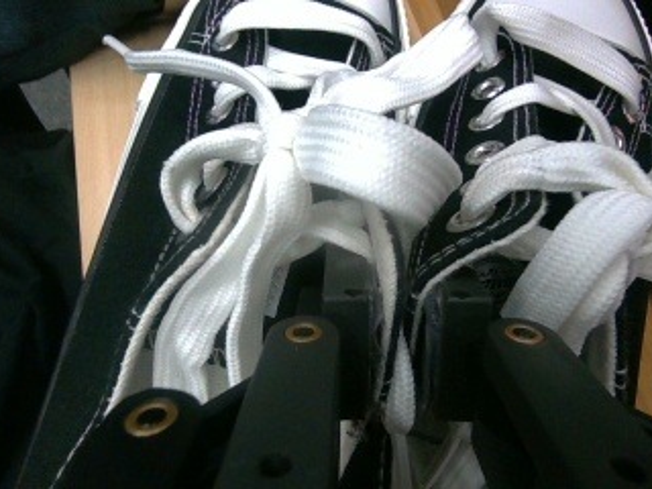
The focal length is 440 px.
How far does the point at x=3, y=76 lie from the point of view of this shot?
About 37.7 cm from the camera.

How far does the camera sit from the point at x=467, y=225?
Roughly 8.7 cm.

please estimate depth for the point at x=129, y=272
That's 10.7 cm.

